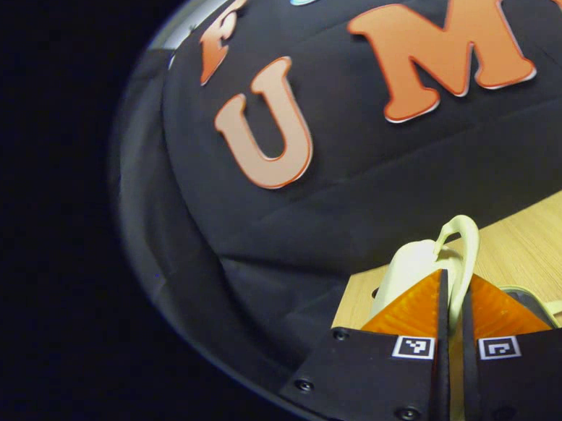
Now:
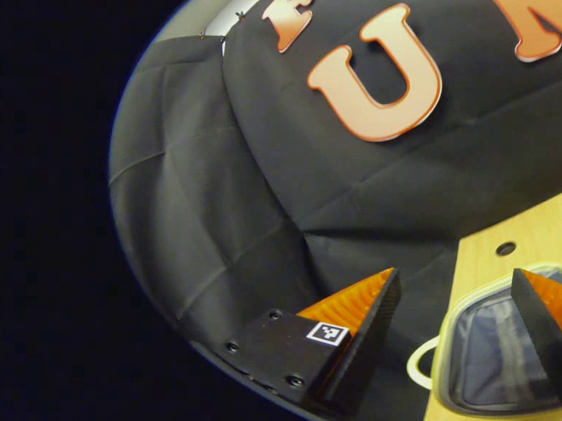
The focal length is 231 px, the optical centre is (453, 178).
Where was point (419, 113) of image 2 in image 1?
[295, 171]
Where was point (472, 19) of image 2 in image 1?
[350, 75]
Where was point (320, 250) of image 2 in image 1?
[233, 272]
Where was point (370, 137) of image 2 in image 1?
[261, 184]
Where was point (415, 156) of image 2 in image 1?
[299, 205]
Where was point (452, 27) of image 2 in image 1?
[330, 84]
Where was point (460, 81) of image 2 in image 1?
[330, 142]
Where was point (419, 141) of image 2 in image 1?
[299, 193]
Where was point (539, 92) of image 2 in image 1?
[404, 152]
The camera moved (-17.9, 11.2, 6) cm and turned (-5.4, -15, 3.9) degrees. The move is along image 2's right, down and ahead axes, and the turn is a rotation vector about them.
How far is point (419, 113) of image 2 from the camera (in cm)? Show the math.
Match in image 1: (295, 171)
Lens distortion: too large to triangulate
Depth by eye ≈ 50.0 cm
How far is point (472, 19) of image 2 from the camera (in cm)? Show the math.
Match in image 1: (350, 75)
Lens distortion: too large to triangulate
Depth by eye ≈ 40.8 cm
